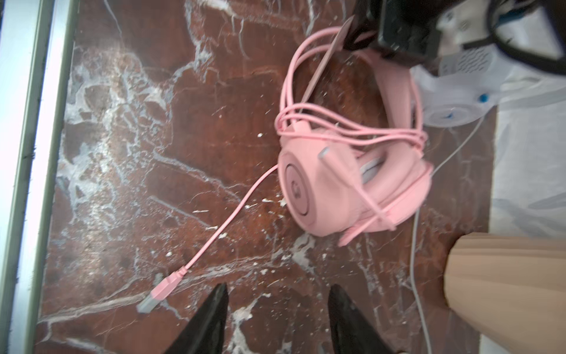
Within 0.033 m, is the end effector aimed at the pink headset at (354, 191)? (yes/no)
no
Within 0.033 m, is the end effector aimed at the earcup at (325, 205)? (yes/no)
no
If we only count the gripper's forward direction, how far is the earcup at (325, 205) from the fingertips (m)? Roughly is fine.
~0.08 m
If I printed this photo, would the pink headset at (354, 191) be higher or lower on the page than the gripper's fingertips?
higher
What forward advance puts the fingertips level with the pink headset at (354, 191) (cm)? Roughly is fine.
~7 cm
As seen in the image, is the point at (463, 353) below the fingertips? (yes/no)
yes
